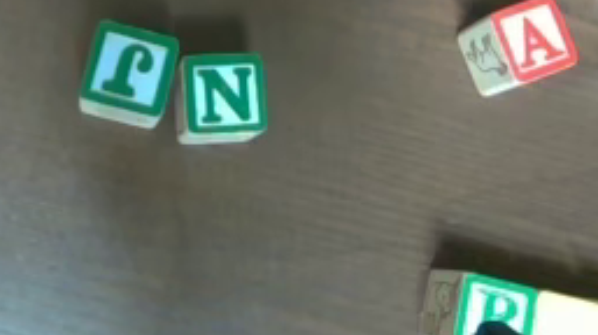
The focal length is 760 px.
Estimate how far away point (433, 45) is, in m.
0.322
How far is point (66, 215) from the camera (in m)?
0.285
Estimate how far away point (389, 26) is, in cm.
32.0
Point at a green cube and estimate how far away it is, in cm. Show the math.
Pixel: (224, 96)
Edges: (222, 54), (222, 143)
Span in pixels = 143 - 54 = 89 px
True span ~ 3.2 cm
Depth = focal length * true span / span in pixels = 760 * 3.2 / 89 = 27.3 cm
